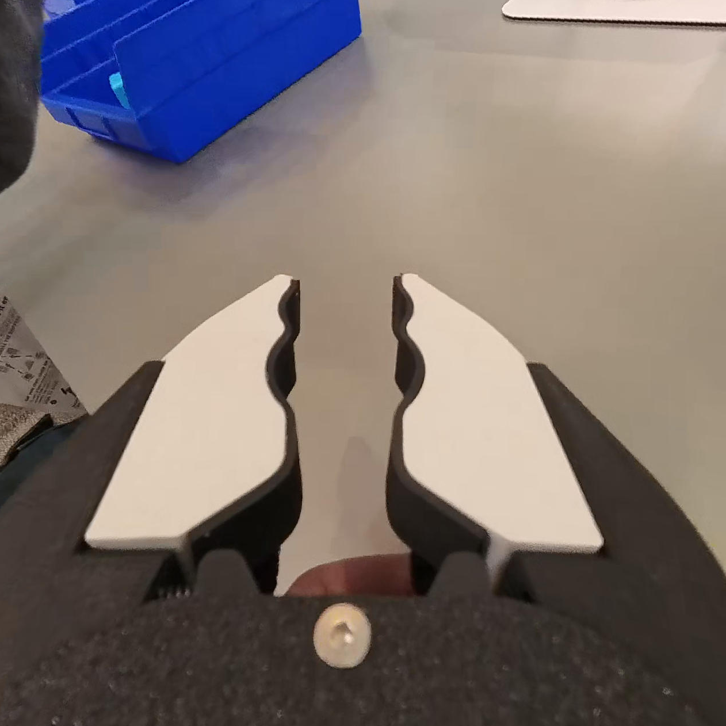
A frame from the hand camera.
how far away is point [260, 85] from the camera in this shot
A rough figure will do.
41 cm

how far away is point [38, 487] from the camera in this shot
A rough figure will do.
7 cm

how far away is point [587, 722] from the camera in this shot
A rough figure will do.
5 cm

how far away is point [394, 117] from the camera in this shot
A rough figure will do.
35 cm

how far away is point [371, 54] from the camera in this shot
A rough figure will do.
44 cm

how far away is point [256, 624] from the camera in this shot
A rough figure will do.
5 cm

